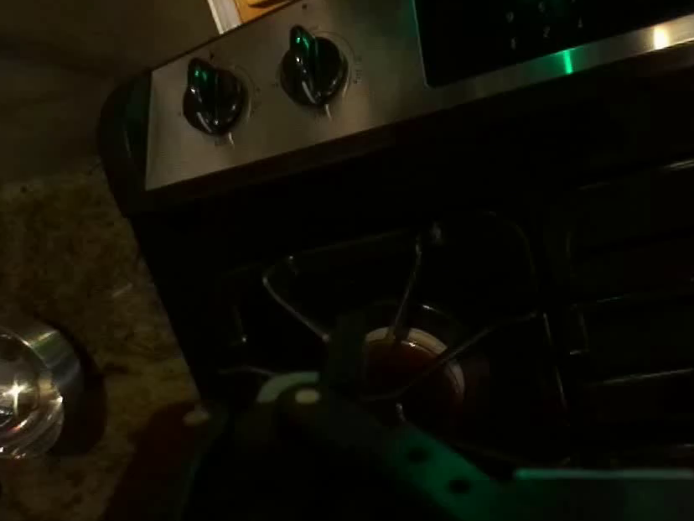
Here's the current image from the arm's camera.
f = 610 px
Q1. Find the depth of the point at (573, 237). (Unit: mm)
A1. 345 mm

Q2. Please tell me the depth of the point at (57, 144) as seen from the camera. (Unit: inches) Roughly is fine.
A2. 20 in

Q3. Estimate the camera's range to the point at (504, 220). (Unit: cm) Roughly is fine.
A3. 36 cm

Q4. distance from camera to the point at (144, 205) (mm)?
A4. 418 mm

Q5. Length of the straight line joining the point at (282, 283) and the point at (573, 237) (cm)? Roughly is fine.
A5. 19 cm

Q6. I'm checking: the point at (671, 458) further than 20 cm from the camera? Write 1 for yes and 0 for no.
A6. 1

